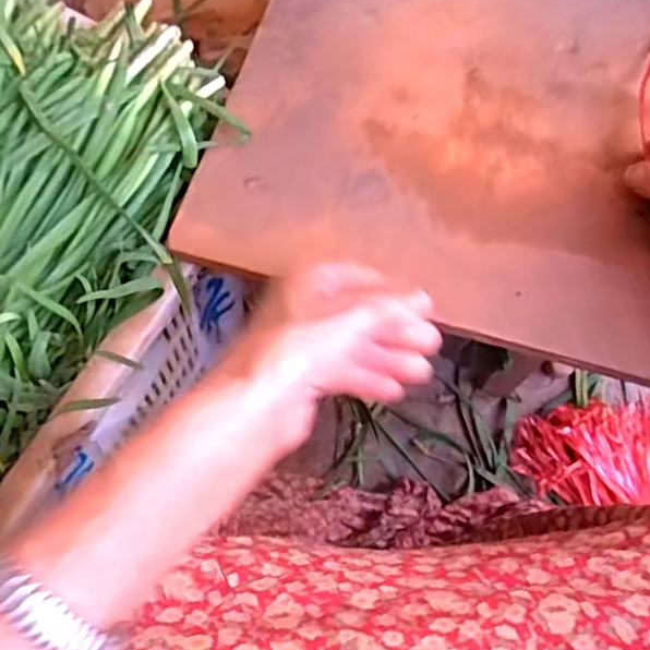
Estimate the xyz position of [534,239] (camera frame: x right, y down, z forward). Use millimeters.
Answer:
(138, -54, 469)

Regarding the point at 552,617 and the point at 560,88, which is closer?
the point at 552,617

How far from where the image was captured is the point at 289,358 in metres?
0.293

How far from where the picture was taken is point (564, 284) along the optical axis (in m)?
0.455

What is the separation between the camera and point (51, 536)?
0.244 meters

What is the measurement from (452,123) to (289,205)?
0.432 feet

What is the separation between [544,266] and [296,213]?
16.5 centimetres

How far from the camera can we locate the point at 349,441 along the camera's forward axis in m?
0.807

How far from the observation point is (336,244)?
0.467m

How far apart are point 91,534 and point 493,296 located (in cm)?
29.4

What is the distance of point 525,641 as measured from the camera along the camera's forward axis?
0.976ft

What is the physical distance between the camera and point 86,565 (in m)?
0.242

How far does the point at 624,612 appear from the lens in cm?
30.4

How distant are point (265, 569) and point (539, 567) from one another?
132 millimetres

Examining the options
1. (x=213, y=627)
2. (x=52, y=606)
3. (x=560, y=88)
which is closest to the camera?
(x=52, y=606)

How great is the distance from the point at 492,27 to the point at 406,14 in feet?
0.215

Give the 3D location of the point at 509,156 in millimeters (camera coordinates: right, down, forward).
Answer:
(128, -114, 499)

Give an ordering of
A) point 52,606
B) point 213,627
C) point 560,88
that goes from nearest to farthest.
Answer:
point 52,606 < point 213,627 < point 560,88

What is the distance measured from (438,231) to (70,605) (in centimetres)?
32.6

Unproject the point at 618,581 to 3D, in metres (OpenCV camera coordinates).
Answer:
(0.140, 0.123, 0.323)

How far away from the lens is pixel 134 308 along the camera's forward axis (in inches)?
18.54
